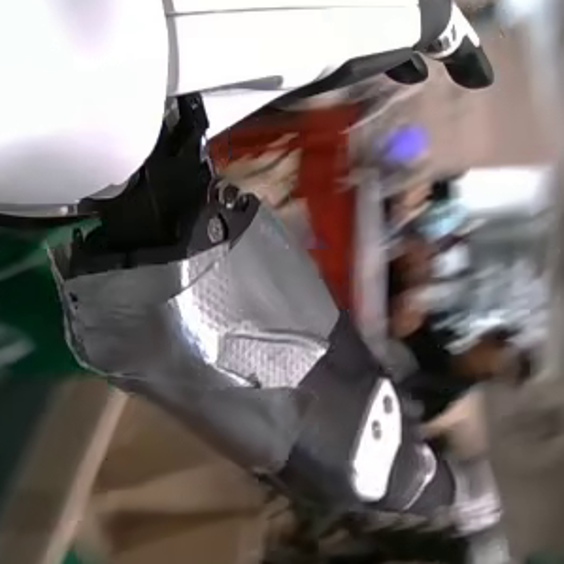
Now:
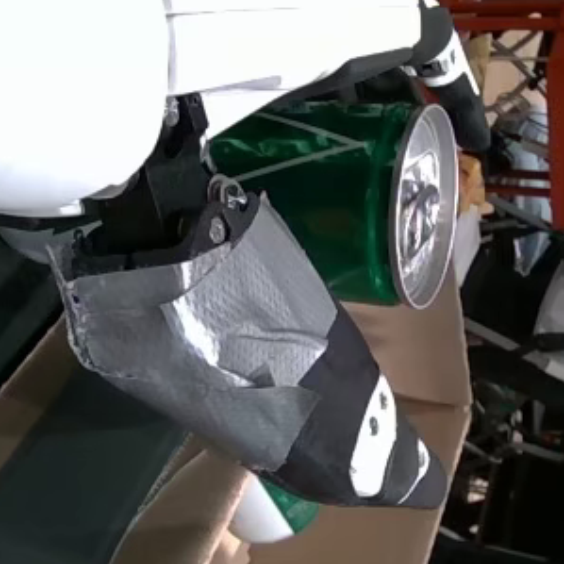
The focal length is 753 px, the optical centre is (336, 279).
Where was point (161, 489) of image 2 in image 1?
out of view
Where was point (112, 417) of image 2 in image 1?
out of view
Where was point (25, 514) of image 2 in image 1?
out of view
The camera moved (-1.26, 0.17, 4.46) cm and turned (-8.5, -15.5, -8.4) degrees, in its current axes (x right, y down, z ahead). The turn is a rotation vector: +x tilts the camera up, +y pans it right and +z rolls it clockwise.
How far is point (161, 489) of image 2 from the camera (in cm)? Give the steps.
Match in image 1: out of view, so can't triangulate
Depth by eye ~ 18.8 cm
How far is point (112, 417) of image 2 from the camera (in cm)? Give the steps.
Match in image 1: out of view, so can't triangulate
Depth by eye ~ 20.8 cm
